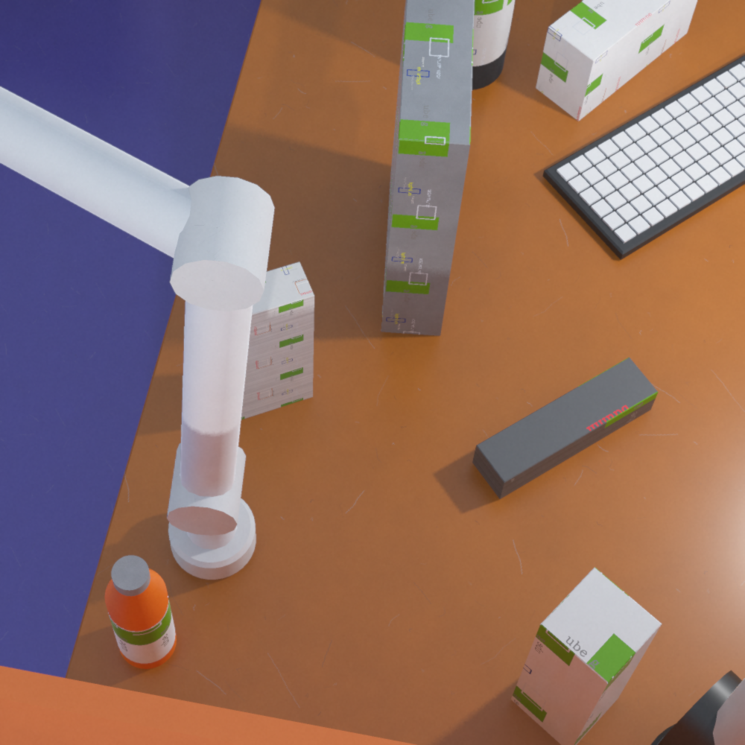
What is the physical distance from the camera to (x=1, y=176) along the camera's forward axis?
259.7 centimetres

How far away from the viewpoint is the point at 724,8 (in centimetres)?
177.0

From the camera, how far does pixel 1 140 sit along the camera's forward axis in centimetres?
102.9

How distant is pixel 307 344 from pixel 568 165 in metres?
0.399

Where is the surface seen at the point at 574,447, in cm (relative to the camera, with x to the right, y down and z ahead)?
(19.2, 7.1, 145.7)

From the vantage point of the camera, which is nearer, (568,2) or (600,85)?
(600,85)

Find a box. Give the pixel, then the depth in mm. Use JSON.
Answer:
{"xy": [583, 658], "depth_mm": 1176}

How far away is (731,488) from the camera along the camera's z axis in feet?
4.811

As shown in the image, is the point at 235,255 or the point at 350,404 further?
the point at 350,404

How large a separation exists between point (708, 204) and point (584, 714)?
0.618m

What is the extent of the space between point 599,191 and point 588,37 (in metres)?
0.162

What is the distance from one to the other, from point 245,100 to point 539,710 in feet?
2.440

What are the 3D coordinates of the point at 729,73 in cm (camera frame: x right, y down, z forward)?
(39.7, -33.3, 170.4)

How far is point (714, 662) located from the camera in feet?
4.526

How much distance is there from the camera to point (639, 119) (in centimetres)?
166.6

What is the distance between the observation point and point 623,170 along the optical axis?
1627 mm

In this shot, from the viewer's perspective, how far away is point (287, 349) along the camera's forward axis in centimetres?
139.8

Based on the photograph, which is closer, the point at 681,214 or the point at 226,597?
the point at 226,597
